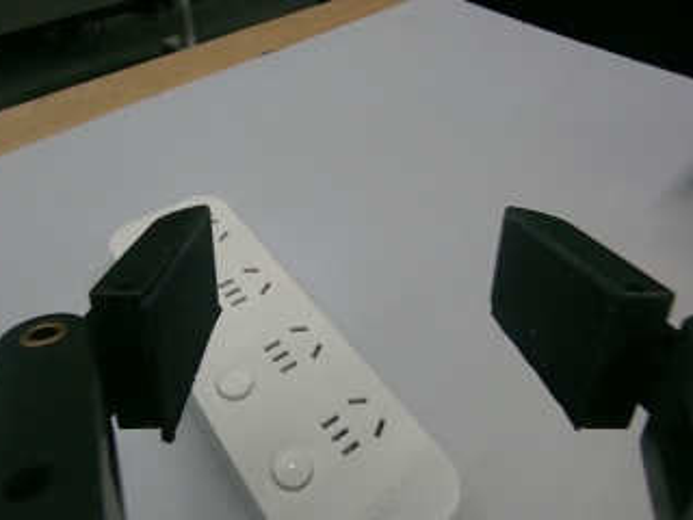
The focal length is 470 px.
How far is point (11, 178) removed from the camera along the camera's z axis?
1.032 ft

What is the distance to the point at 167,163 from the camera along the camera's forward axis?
339 mm

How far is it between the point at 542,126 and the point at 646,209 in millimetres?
111

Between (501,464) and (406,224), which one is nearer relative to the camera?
(501,464)

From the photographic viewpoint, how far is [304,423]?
18.2 centimetres

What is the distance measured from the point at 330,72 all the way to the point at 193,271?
1.329 ft

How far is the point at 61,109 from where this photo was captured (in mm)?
403

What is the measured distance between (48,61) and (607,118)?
2035 mm

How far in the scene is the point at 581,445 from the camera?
0.718ft

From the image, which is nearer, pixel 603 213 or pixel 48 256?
pixel 48 256

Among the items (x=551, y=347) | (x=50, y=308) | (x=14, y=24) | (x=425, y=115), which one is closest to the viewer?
(x=551, y=347)

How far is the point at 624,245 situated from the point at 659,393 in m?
0.271

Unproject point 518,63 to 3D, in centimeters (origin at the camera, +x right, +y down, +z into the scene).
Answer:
(17.4, -19.9, 48.5)

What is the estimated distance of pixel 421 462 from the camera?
0.576 feet

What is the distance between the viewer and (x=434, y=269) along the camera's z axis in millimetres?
287

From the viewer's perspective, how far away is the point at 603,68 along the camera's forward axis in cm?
48.7

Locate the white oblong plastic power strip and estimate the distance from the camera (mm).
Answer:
(297, 380), 194 mm

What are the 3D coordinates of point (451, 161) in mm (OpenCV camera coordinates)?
(80, -75, 364)
